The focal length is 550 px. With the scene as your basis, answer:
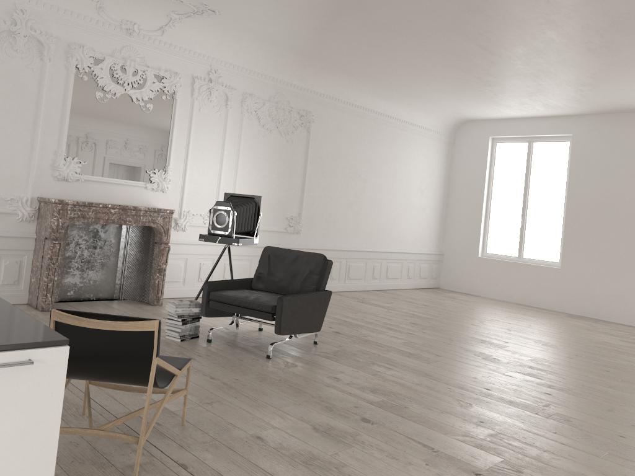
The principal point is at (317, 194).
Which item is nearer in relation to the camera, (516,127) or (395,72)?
(395,72)

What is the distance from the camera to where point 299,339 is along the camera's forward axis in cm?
597

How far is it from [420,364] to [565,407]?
4.48 ft

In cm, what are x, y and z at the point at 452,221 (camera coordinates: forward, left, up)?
(1239, -305, -62)

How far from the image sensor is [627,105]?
376 inches

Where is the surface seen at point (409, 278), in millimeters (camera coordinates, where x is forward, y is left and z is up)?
(11624, -1953, -1791)

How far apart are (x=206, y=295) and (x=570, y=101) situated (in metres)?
7.46

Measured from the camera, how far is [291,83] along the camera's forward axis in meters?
8.98

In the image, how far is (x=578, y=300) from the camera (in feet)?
33.9

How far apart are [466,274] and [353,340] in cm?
649

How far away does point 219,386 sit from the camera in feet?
13.6

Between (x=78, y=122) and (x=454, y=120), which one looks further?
(x=454, y=120)

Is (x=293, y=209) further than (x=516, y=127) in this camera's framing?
No

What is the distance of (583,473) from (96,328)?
2.91 metres

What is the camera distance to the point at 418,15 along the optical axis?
6.42 m

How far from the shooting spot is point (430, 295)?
10942 mm

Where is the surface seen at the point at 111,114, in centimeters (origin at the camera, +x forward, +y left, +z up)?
(692, 259, 101)

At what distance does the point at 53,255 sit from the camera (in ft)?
19.9

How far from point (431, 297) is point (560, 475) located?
7.42 m

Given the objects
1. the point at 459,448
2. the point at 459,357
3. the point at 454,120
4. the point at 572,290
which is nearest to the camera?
the point at 459,448

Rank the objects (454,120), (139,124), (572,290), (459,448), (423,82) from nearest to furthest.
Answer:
(459,448)
(139,124)
(423,82)
(572,290)
(454,120)

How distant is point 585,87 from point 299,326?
633 centimetres

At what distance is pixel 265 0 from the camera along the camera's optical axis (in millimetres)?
6455
